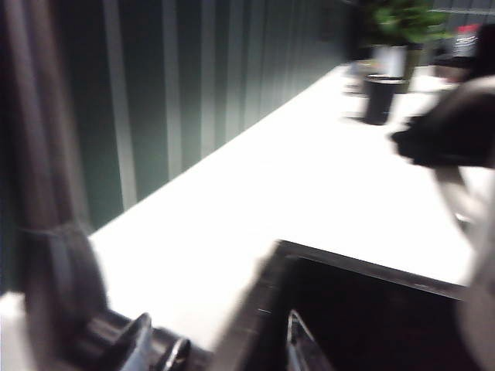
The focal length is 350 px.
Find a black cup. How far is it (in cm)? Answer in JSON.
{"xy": [380, 88], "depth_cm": 83.6}
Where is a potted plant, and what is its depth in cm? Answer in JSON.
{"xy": [403, 23], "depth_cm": 136.4}
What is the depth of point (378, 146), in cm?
73.8
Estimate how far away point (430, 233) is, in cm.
44.0
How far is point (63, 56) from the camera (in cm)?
23.2
